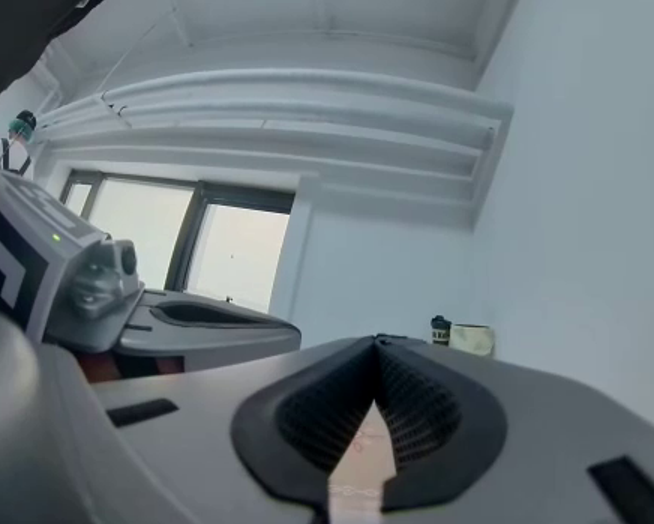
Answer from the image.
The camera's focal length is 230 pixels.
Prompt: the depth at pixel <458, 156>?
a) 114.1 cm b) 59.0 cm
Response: a) 114.1 cm

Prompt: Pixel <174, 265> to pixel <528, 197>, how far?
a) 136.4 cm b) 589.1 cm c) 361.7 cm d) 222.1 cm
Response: d) 222.1 cm

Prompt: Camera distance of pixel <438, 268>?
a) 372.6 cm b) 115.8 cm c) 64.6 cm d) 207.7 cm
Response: b) 115.8 cm

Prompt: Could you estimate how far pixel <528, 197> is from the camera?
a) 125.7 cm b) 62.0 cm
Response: b) 62.0 cm

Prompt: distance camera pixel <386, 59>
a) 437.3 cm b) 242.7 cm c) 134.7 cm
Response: c) 134.7 cm

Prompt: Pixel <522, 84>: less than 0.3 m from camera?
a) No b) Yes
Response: a) No

